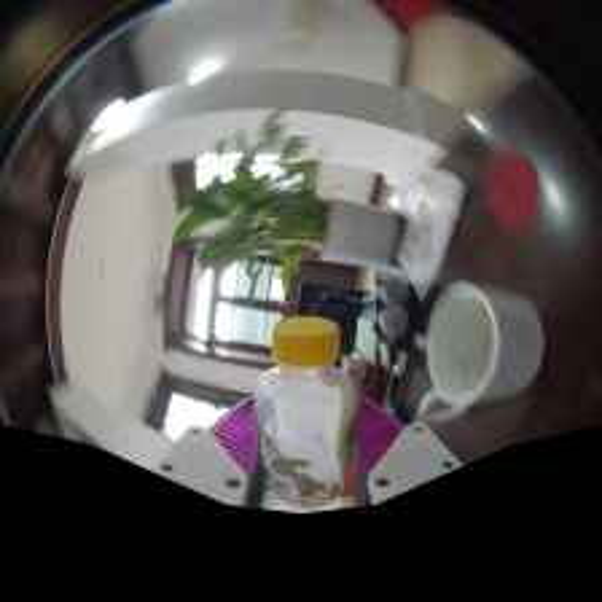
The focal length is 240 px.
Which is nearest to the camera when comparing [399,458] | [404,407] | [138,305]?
[399,458]

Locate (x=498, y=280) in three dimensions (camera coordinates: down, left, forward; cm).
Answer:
(-2.1, -21.6, 18.7)

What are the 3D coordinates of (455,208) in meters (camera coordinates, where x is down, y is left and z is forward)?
(-0.138, -0.229, 0.274)

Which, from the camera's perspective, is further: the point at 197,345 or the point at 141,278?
the point at 197,345

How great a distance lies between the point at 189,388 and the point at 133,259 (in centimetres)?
215.0

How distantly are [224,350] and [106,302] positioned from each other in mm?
1932

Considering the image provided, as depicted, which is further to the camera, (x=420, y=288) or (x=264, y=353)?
(x=264, y=353)

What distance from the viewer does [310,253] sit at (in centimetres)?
345.0

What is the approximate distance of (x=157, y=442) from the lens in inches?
48.79

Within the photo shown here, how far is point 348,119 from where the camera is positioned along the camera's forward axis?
92.9 centimetres

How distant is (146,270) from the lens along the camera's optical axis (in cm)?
295.6

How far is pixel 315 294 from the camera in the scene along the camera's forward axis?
110.7 cm

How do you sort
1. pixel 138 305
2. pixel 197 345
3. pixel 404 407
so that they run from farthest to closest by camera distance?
1. pixel 197 345
2. pixel 138 305
3. pixel 404 407

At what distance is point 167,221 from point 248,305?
6.525ft

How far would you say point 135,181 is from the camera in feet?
7.550

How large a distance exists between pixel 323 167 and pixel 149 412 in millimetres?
4543

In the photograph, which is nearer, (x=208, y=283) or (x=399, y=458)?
(x=399, y=458)

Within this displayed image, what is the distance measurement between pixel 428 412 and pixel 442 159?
1.356ft

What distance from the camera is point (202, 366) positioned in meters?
3.279

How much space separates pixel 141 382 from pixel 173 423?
0.800 metres

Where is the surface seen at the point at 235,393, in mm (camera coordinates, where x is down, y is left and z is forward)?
(1401, 1002, 3241)

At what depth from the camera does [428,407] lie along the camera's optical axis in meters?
0.285

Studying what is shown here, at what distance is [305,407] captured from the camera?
99 mm
